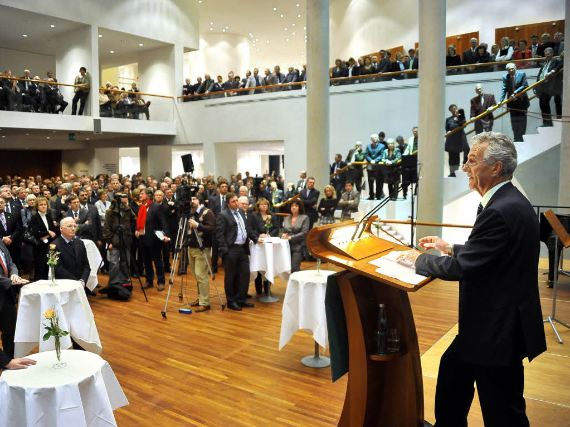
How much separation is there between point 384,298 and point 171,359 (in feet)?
9.19

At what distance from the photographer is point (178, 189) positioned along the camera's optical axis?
1054cm

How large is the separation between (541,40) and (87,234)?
12.6 metres

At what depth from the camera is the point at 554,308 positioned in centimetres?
532

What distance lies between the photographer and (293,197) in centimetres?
1048

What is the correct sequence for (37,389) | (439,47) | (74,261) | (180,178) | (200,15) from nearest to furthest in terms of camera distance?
1. (37,389)
2. (74,261)
3. (439,47)
4. (180,178)
5. (200,15)

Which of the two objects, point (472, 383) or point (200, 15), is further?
point (200, 15)

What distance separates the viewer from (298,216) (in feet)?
24.6

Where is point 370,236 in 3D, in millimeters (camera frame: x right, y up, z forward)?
(476, -128, 2780)

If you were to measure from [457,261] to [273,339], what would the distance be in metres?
3.66

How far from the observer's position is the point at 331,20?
19.9 metres

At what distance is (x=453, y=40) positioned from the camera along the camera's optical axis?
16691mm

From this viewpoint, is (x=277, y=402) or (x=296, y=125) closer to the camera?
(x=277, y=402)

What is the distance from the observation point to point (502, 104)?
32.6 ft

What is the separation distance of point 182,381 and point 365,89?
11396mm

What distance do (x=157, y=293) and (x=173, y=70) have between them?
13286 mm

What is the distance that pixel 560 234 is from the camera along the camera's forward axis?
16.4 feet

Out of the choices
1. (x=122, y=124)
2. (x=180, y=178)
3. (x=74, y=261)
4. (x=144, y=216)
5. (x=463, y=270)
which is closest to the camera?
(x=463, y=270)

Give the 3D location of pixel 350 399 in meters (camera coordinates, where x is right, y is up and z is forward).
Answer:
(0.34, -0.98, 2.61)

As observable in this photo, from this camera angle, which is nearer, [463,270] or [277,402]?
[463,270]

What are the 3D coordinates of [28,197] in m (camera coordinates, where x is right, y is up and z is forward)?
(-4.19, 0.25, 8.12)

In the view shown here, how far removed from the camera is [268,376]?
4469mm

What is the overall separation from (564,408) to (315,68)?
9.36 meters
